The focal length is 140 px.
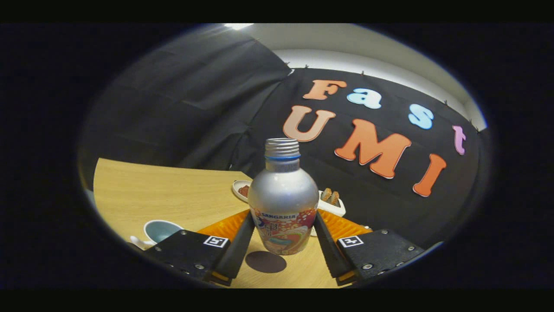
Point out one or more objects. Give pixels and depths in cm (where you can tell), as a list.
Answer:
- silver metal bottle [283, 204]: 10.2 cm
- wooden table [173, 195]: 33.6 cm
- white toaster [333, 204]
- small white plate [241, 190]
- dark round coaster [265, 261]
- pale blue cup [161, 229]

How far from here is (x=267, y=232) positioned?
0.117m

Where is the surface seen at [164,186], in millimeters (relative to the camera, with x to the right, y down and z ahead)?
(-383, 95, 338)

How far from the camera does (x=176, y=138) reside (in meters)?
0.626

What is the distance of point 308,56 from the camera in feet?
3.173

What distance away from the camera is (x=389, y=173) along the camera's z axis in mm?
629

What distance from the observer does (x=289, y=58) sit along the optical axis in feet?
3.432

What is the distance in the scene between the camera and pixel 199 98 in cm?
61.2

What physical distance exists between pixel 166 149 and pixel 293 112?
886 millimetres

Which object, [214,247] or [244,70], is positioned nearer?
[214,247]

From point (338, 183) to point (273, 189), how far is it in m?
0.759

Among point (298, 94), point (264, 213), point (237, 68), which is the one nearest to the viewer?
point (264, 213)

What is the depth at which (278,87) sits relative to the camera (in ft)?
3.238

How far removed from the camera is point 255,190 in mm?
112

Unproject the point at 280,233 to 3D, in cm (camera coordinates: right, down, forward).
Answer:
(-0.1, 7.4, 11.2)

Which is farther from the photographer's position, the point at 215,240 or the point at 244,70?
the point at 244,70

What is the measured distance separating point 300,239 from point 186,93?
2.731 feet

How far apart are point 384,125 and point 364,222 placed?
67.2cm
